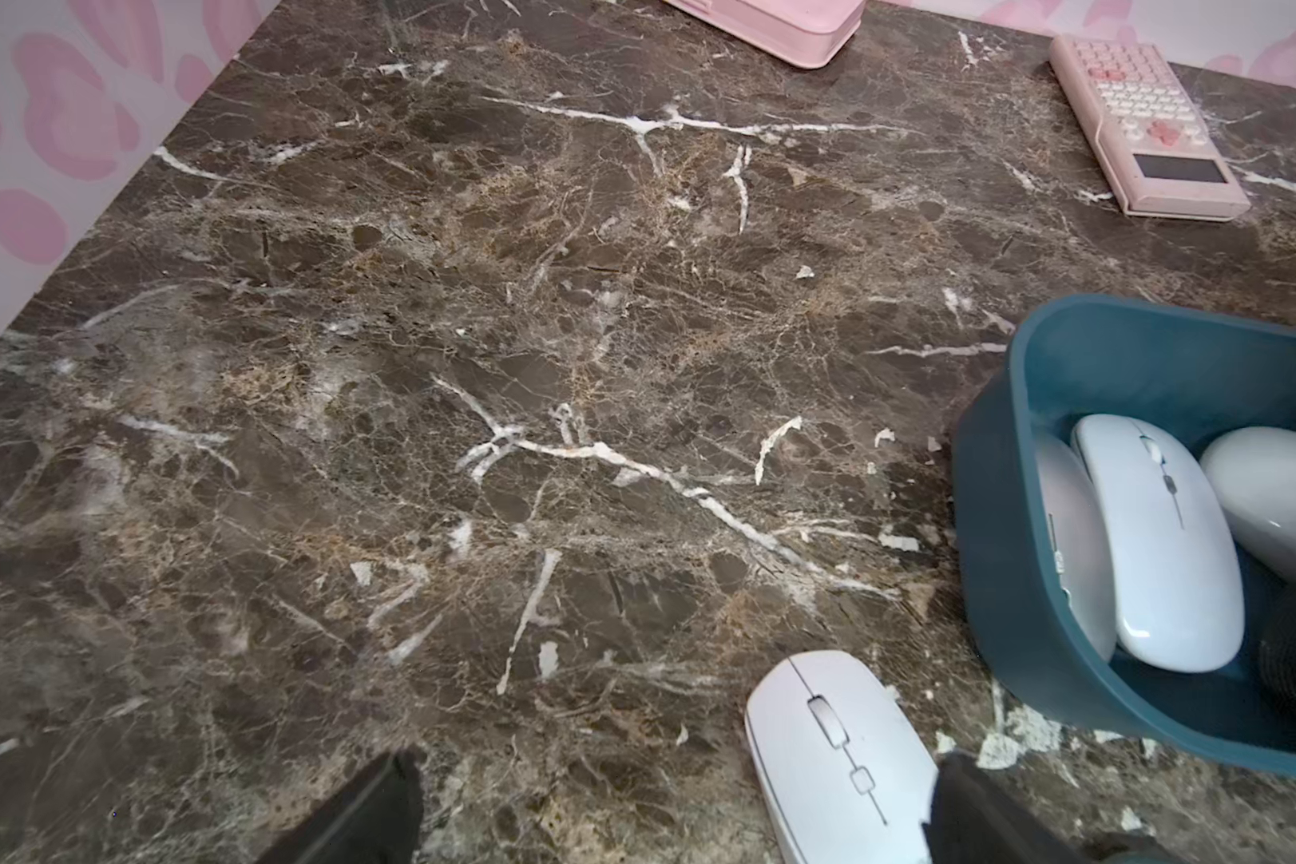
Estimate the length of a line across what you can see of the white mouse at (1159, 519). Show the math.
Real size ~ 10.6 cm
Edge pixels: (1137, 420), (1194, 671)
Apparent size = sqrt((1194 - 1137)**2 + (671 - 420)**2) = 257 px
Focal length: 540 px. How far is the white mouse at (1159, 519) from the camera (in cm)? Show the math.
Depth = focal length * real size / apparent size = 540 * 10.6 / 257 = 22.3 cm
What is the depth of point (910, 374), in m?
0.278
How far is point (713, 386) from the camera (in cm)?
26.5
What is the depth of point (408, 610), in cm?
21.1
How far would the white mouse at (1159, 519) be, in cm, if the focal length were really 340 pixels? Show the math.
Depth = focal length * real size / apparent size = 340 * 10.6 / 257 = 14.0 cm
